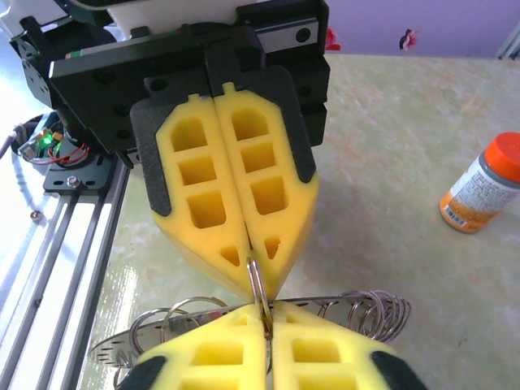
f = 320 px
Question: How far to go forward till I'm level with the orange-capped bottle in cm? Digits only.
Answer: 21.3

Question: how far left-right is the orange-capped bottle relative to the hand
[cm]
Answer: 21.9 right

